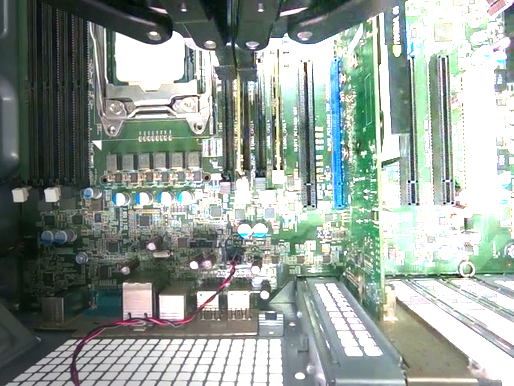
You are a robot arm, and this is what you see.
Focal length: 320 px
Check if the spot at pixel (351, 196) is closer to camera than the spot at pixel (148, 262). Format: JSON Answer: {"result": true}
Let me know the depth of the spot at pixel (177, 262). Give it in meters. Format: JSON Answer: {"result_m": 0.202}
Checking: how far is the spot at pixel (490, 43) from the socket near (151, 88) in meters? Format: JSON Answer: {"result_m": 0.212}
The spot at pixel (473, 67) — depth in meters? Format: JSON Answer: {"result_m": 0.196}
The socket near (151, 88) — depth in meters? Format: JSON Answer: {"result_m": 0.198}
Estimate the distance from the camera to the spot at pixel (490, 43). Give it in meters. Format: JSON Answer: {"result_m": 0.194}
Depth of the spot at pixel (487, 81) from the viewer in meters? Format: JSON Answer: {"result_m": 0.180}
